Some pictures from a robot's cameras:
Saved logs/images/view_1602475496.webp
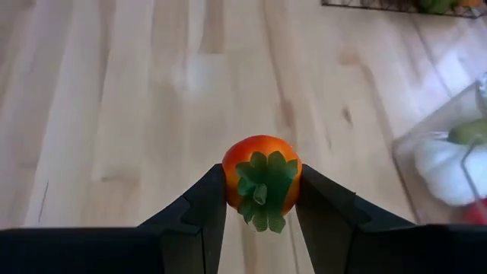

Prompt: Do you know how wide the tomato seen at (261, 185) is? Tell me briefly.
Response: Probably around 2.7 cm.

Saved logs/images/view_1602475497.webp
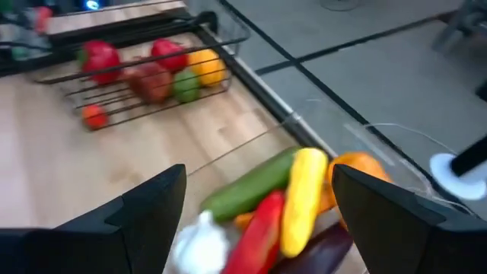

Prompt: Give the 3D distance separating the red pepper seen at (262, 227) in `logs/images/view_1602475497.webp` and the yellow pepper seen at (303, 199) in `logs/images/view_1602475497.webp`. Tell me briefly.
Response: approx 5.3 cm

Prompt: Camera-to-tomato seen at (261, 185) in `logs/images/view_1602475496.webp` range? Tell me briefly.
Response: 9.0 cm from the camera.

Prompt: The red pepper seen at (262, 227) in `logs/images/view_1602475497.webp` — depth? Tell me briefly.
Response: 25.8 cm from the camera.

